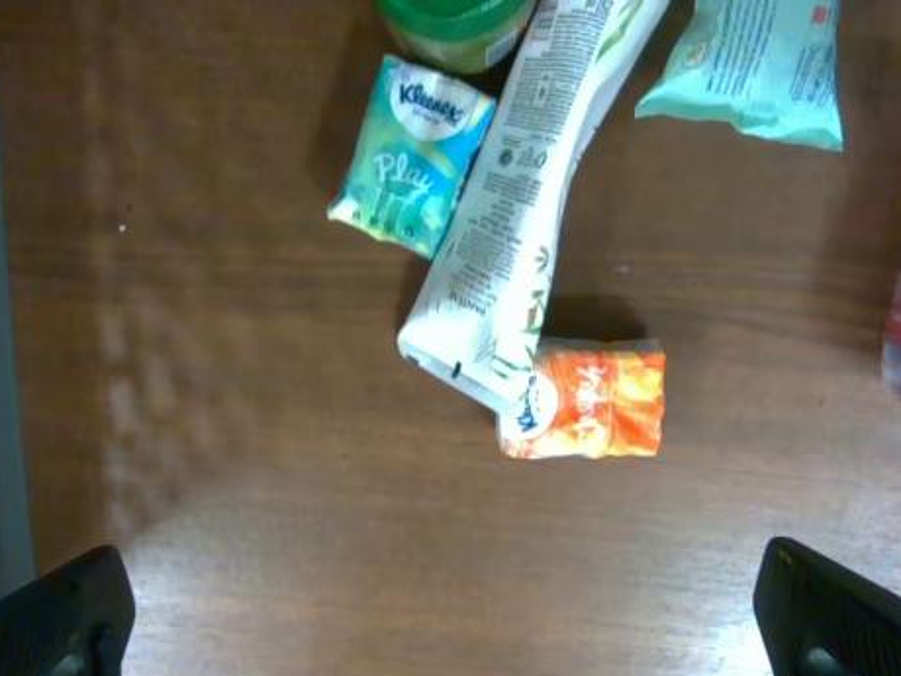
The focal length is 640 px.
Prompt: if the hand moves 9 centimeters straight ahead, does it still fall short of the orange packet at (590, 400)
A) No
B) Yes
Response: B

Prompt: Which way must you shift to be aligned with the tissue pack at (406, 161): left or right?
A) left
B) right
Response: A

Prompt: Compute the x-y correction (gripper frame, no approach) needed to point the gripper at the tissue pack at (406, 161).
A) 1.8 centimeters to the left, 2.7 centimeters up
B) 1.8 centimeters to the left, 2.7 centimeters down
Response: A

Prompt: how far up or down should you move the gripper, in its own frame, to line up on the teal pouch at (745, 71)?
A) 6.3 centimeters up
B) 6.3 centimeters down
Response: A

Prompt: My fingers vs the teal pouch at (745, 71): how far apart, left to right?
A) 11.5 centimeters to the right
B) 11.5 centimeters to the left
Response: A

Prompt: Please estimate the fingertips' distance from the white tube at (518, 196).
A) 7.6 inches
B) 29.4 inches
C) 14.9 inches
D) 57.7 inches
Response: A

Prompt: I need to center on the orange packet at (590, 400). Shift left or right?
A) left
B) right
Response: B

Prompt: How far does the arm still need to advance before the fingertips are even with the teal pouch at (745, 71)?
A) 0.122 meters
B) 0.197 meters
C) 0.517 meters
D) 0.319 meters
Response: B

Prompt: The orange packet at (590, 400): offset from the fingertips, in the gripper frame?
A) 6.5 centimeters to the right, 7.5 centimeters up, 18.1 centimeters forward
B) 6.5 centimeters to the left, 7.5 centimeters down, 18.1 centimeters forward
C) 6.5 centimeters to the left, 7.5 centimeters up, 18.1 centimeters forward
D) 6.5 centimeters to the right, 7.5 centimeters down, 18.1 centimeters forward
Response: D

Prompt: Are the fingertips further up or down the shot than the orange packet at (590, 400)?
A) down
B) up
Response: A

